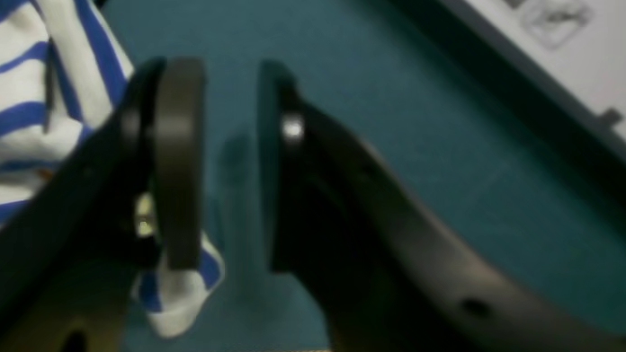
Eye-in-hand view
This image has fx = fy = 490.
the surface at column 452, row 251 camera range ... 7 centimeters
depth at the surface at column 281, row 319 ... 16 centimeters
depth at the surface at column 179, row 136 ... 8 centimeters
lens-to-surface at column 306, row 95 distance ... 14 centimeters
